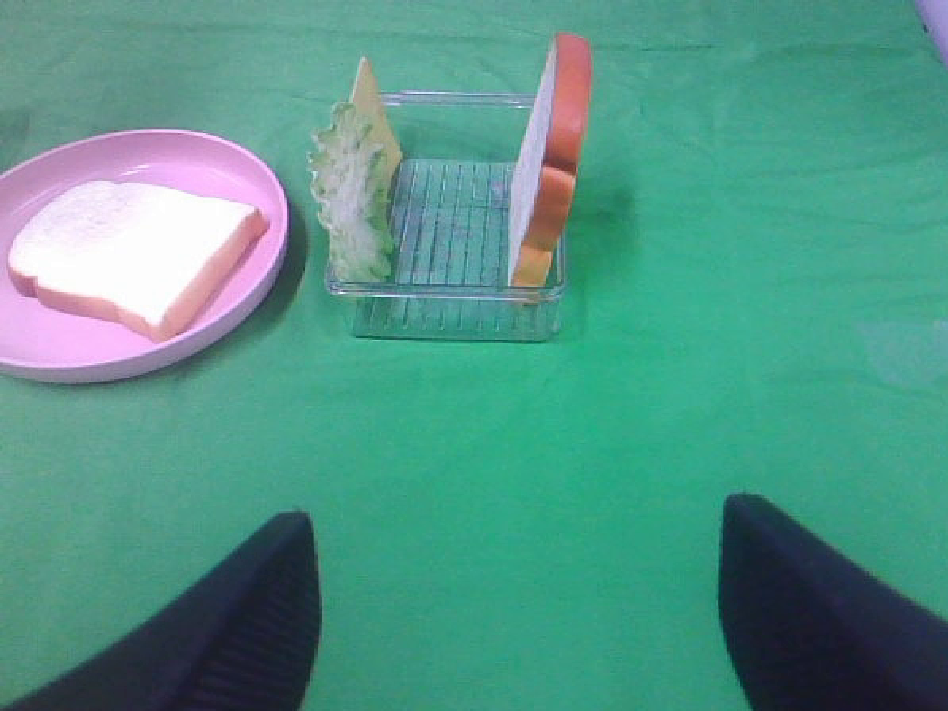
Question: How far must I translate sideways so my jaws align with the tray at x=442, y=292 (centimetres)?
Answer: left 3.0

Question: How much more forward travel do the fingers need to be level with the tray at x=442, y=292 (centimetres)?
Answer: 31.4

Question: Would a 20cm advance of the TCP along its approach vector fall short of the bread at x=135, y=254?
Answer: yes

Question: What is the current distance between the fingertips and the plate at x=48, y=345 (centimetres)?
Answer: 42.2

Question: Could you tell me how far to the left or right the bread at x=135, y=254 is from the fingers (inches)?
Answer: left 8.3

